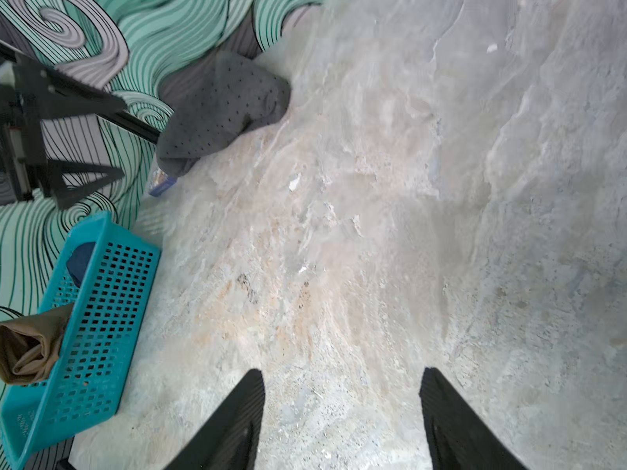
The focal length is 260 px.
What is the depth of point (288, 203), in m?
0.34
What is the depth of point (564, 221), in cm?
17.8
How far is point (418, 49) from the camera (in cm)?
29.5
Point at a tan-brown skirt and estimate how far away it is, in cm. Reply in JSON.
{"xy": [26, 346], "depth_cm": 38.0}
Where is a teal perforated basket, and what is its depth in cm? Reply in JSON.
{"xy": [102, 325], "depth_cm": 41.6}
